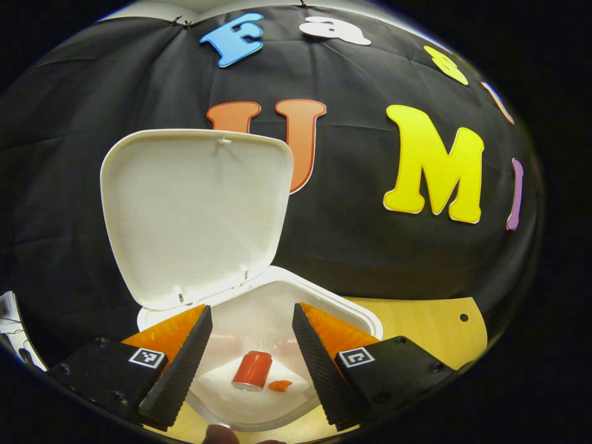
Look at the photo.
Q1. what's the real distance point 173,222 to point 126,123
Measure in centimeters. No need to be exact. Don't use digits.
A1. sixty centimetres

Q2. How far away does point 186,270 sit from the point where this was shot (centimeters)? No need to be exact. Don't use digits.
A2. sixteen centimetres

Q3. I'm wondering how far point 131,145 is from point 90,234. Measure in centimeters. No need to be exact. Don't use digits.
A3. fifty-eight centimetres

Q4. From this vantage point, how far off is point 90,234 (centimeters)? No need to be exact. Don't use digits.
A4. thirty-four centimetres

